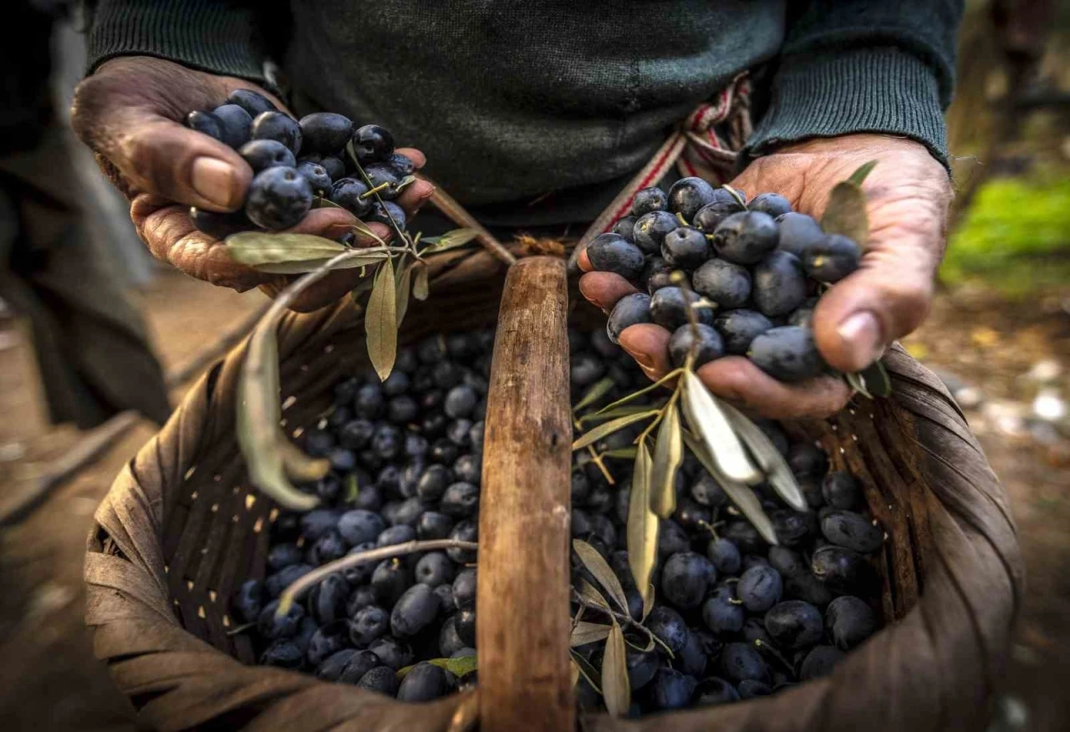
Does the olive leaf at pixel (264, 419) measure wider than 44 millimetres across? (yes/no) no
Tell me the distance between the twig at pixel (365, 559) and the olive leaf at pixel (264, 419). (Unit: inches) The Euclidean distance from the twig at pixel (365, 559) to the olive leaf at pixel (264, 419) measures 5.4 inches.
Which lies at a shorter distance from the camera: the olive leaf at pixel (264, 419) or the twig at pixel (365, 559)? Out of the olive leaf at pixel (264, 419) and the twig at pixel (365, 559), closest to the camera is the olive leaf.
